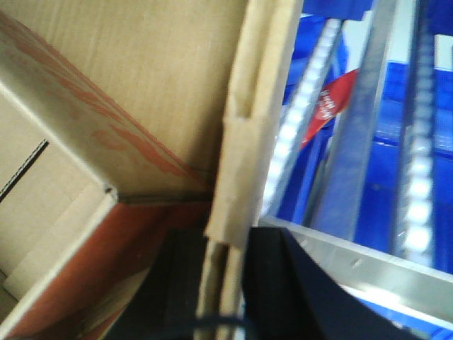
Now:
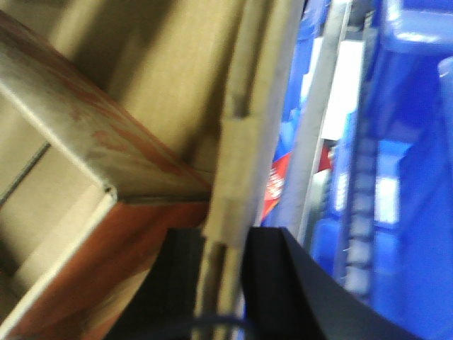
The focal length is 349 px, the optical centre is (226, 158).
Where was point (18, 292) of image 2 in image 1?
[15, 294]
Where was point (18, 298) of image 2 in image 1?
[16, 299]
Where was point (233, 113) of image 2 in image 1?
[236, 113]
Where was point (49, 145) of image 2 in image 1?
[46, 145]
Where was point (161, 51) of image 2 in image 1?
[159, 51]
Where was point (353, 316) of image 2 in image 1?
on the gripper
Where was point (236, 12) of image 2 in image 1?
[234, 12]
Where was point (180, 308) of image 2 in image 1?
on the gripper
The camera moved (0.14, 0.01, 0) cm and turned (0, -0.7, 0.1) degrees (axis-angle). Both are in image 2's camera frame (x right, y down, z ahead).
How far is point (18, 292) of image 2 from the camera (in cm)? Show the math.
Same point in image 1: (15, 294)
Lens distortion: small
Without the rotation = (15, 294) rotated by (0, 0.7, -0.1) degrees = (21, 293)
Disparity in x = 21 - 18 = 3 px, too small to triangulate
Depth: about 26.7 cm
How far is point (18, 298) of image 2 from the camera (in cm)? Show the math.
Same point in image 1: (16, 299)
Lens distortion: small
Without the rotation = (16, 299) rotated by (0, 0.7, -0.1) degrees = (22, 298)
Disparity in x = 22 - 18 = 4 px, too small to triangulate
Depth: about 26.4 cm
